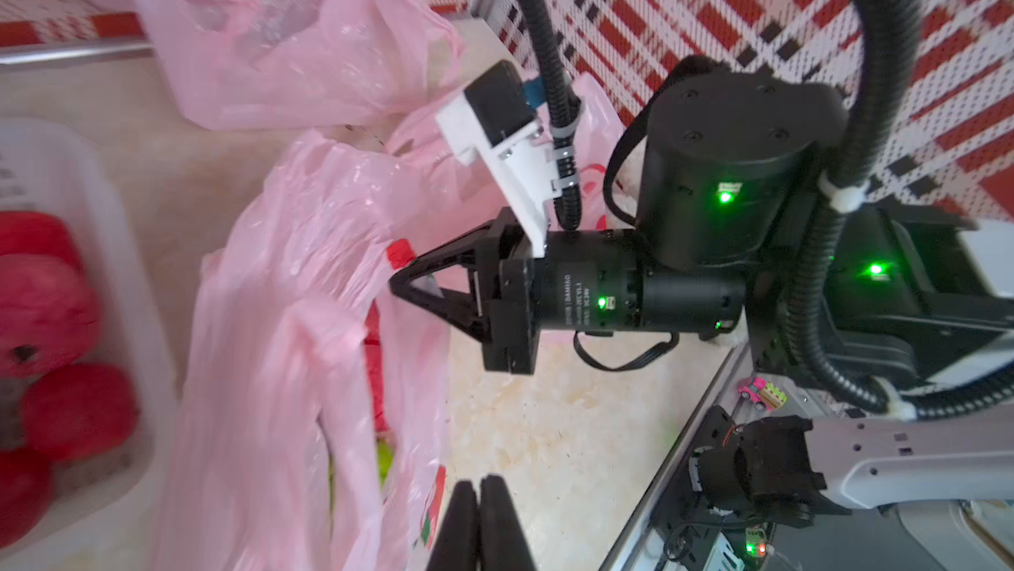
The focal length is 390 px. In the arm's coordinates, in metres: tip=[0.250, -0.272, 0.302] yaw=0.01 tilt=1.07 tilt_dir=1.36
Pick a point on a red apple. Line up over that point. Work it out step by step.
Red apple: at (19, 308)
Going straight down, the gripper lands at: (347, 525)
Offset right in the picture ≈ -0.216 m
Offset up in the picture ≈ 0.100 m
Picture right, in the arm's axes = (cos(yaw), sin(yaw)) = (cos(0.01), sin(0.01)) = (1.000, 0.010)
Picture up, in the arm's axes = (-sin(yaw), cos(yaw)) = (-0.010, 1.000)
Move = offset right × picture right + offset up × picture up = -0.216 × (1.000, 0.010) + 0.100 × (-0.010, 1.000) = (-0.217, 0.098) m
Goal = tip + move = (0.250, -0.272) + (-0.217, 0.098) = (0.033, -0.174) m
Distance to move = √((-0.217)² + 0.098²) = 0.238 m
Lined up already (within 0.02 m)? 0.238 ≥ 0.02, so no
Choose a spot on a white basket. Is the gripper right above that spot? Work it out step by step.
White basket: at (42, 181)
Going straight down, the gripper lands at: (347, 525)
Offset right in the picture ≈ -0.256 m
Offset up in the picture ≈ 0.198 m
Picture right, in the arm's axes = (cos(yaw), sin(yaw)) = (cos(0.01), sin(0.01)) = (1.000, 0.010)
Picture up, in the arm's axes = (-sin(yaw), cos(yaw)) = (-0.010, 1.000)
Move = offset right × picture right + offset up × picture up = -0.256 × (1.000, 0.010) + 0.198 × (-0.010, 1.000) = (-0.258, 0.195) m
Goal = tip + move = (0.250, -0.272) + (-0.258, 0.195) = (-0.008, -0.077) m
Distance to move = √((-0.258)² + 0.195²) = 0.323 m
Lined up (within 0.02 m)? 0.323 ≥ 0.02, so no
